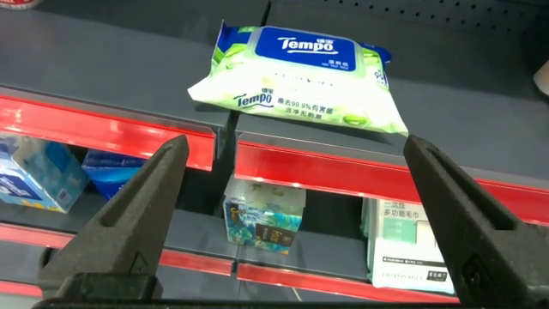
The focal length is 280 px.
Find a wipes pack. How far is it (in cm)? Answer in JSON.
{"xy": [295, 73], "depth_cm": 25.2}
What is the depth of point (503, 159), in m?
0.285
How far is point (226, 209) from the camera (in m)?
0.481
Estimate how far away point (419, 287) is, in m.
0.557
